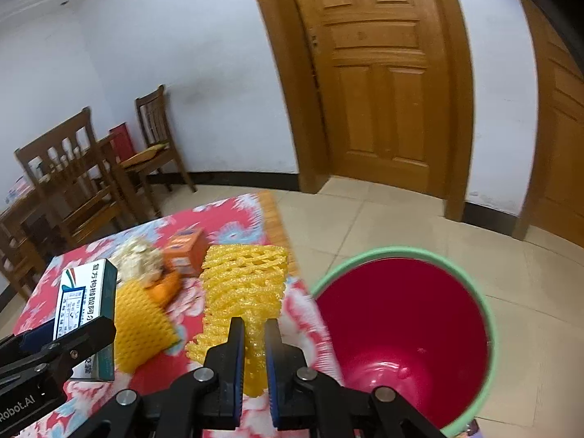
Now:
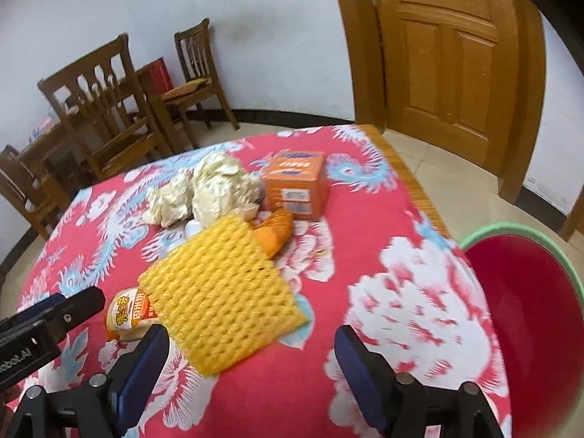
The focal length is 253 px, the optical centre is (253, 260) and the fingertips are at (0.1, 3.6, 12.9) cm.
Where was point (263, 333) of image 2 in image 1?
[152, 347]
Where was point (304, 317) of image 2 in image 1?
[177, 338]
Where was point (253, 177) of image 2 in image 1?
[158, 251]
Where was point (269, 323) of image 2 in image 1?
[154, 340]
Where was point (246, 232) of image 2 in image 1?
[140, 289]
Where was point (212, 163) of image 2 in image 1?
[129, 245]
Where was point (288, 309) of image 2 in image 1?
[164, 335]
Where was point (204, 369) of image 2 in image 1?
[122, 368]
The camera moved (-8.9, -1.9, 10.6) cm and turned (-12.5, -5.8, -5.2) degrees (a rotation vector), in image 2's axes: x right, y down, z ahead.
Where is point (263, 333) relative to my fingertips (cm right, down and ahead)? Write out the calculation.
Same point in image 1: (152, 347)
Lens distortion: too large to triangulate
Estimated depth ≈ 14.9 cm
Right of the camera = (x - centre x) × depth / focal length = (263 - 253) × 14.9 / 253 = 0.6 cm
Down from the camera = (y - centre y) × depth / focal length = (333 - 260) × 14.9 / 253 = 4.3 cm
From the fingertips = (right, down, depth) - fingertips = (0.6, 4.3, 14.9) - (0.1, 3.6, 12.9) = (0.5, 0.7, 2.0) cm
If I closed now, would that point be between the fingertips? no
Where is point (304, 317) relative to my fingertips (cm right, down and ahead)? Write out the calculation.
Same point in image 1: (177, 338)
Lens distortion: too large to triangulate
Estimated depth ≈ 15.2 cm
Right of the camera = (x - centre x) × depth / focal length = (304 - 253) × 15.2 / 253 = 3.1 cm
Down from the camera = (y - centre y) × depth / focal length = (317 - 260) × 15.2 / 253 = 3.4 cm
From the fingertips = (right, down, depth) - fingertips = (3.1, 3.4, 15.2) - (0.1, 3.6, 12.9) = (3.0, -0.2, 2.3) cm
If I closed now, would that point be between the fingertips? no
